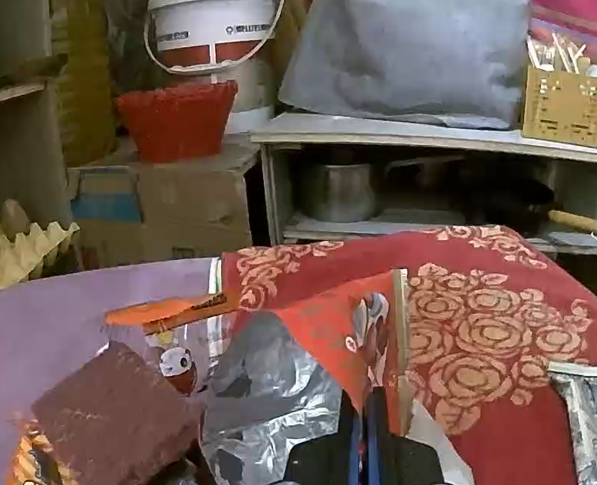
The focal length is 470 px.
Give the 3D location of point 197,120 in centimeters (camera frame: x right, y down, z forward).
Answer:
(-17.7, -21.0, 79.1)

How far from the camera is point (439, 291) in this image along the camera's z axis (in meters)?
0.403

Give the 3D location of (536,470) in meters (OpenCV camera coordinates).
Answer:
(0.130, 0.126, 0.216)

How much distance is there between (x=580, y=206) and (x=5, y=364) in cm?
97.1

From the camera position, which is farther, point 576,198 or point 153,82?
point 153,82

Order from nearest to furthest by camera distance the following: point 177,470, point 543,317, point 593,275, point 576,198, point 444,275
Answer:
point 177,470 < point 543,317 < point 444,275 < point 576,198 < point 593,275

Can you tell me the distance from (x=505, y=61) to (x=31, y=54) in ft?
2.697

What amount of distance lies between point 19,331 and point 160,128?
19.08 inches

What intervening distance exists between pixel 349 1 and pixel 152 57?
438mm

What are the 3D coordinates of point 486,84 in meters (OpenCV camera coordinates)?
(0.325, -0.291, 0.768)

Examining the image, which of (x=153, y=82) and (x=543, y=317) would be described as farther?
(x=153, y=82)

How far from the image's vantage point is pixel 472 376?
0.297 m

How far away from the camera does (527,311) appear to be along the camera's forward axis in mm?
360

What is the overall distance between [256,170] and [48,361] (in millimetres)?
580

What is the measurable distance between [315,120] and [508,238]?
52.7 cm

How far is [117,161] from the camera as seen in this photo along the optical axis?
810 millimetres

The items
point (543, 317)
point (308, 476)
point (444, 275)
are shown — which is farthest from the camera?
point (444, 275)

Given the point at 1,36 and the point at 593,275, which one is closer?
the point at 1,36

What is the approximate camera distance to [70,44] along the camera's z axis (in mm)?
802

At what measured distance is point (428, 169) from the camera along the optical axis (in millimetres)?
1062

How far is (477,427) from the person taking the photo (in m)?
0.254

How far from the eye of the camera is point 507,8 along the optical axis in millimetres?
715

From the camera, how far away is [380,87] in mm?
864
